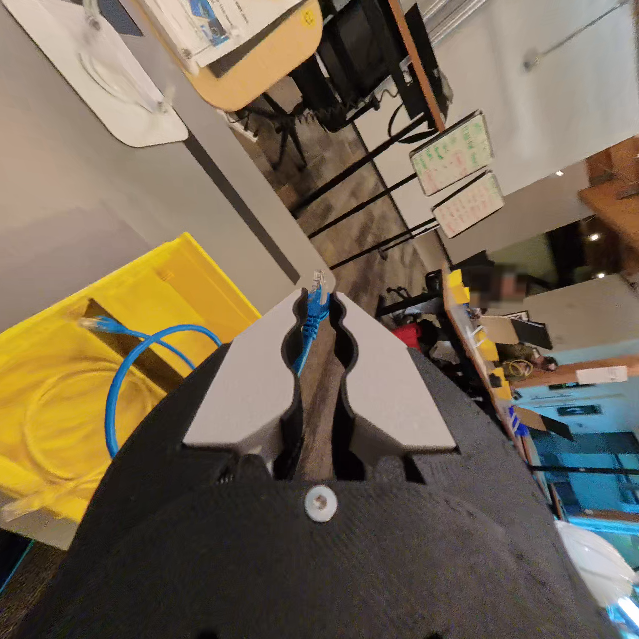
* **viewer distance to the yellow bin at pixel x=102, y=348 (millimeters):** 339
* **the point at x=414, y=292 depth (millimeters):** 4080
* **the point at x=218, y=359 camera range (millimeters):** 88
